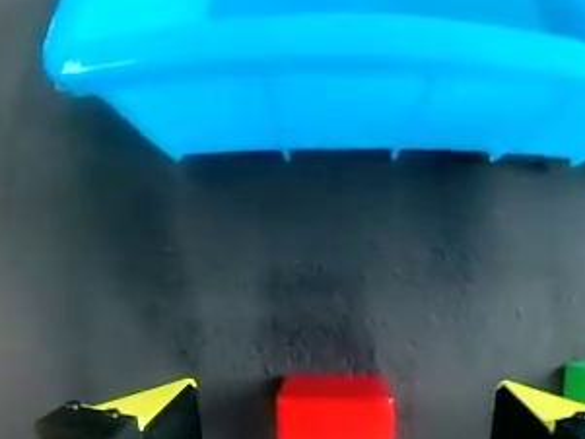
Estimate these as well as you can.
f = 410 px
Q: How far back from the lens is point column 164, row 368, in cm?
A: 12.4 centimeters
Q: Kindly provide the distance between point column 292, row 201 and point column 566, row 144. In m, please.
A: 0.090 meters
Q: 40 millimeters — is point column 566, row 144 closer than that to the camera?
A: Nope
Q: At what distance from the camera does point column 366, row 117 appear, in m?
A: 0.100 meters
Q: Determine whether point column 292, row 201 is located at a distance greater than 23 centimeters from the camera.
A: Nope
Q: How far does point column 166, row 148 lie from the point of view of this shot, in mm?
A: 123 millimeters
